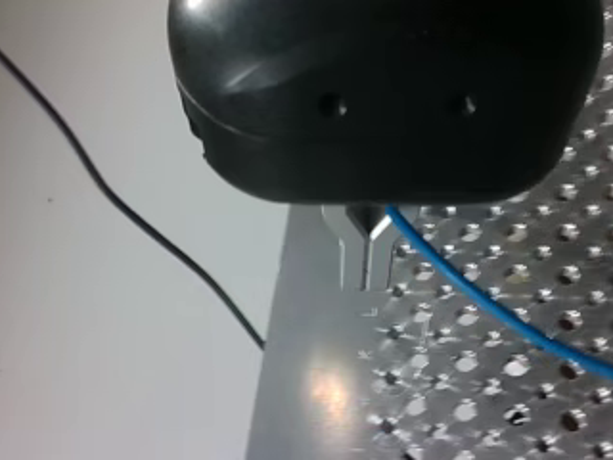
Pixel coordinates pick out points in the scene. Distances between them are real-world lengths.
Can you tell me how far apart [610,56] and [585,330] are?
140 mm

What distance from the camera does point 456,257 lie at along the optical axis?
263mm

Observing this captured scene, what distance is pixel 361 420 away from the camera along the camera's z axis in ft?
0.803

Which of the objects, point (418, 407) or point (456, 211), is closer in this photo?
point (418, 407)

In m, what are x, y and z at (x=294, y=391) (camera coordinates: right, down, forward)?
(-0.006, 0.073, 0.260)

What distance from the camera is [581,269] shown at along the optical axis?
0.243m

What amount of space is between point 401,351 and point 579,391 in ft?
0.236

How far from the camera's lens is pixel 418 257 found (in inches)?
10.61

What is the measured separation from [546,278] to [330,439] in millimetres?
115

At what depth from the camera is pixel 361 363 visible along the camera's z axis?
0.256m

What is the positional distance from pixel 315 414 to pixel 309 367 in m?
0.021

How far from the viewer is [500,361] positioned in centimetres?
23.8

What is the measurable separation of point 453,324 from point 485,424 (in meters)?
0.043

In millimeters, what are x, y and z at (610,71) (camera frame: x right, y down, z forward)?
(146, -76, 280)

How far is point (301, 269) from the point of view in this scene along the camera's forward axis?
0.286m

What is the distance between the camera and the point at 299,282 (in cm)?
28.3

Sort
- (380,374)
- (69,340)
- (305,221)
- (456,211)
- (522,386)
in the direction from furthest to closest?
(69,340)
(305,221)
(456,211)
(380,374)
(522,386)

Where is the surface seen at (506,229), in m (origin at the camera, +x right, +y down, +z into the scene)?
(0.091, 0.000, 0.262)

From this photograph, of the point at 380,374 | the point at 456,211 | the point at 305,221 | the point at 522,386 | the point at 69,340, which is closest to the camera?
the point at 522,386

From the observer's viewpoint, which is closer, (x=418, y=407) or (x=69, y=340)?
(x=418, y=407)

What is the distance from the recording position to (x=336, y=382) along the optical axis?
0.838 feet

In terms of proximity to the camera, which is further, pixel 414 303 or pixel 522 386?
pixel 414 303
